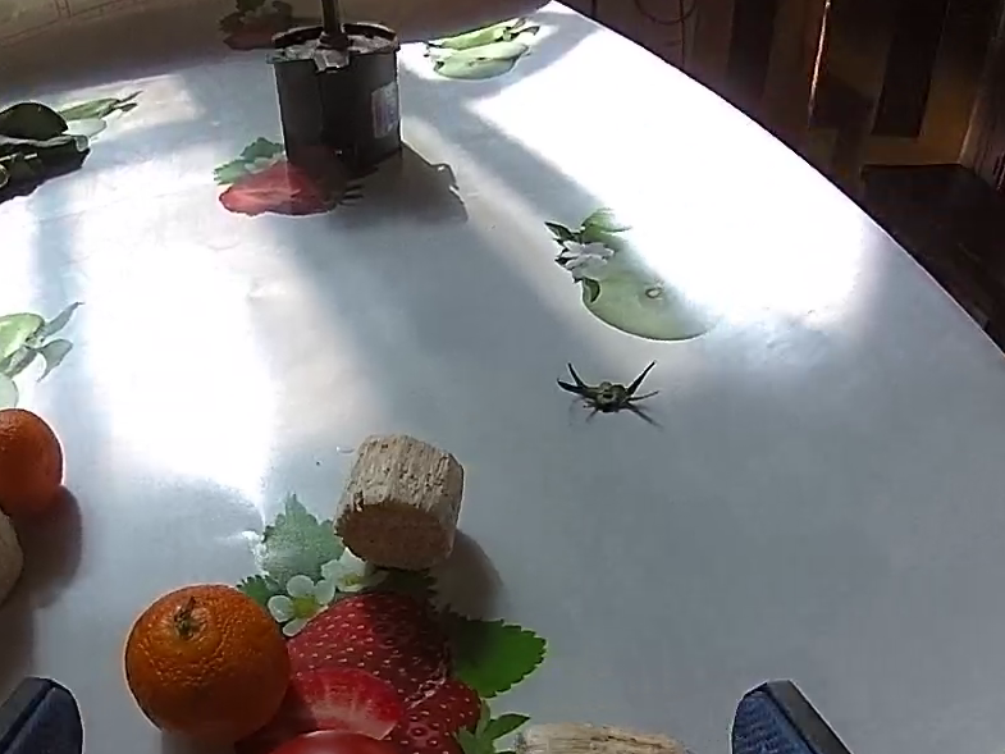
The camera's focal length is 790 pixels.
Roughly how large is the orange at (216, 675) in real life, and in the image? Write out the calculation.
True size ≈ 3.5 cm
Opposite edges: (151, 603), (263, 726)
Apparent size = √((263 - 151)² + (726 - 603)²) = 166 px
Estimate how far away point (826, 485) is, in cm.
19.7
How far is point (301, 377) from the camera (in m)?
0.25
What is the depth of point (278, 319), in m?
0.27
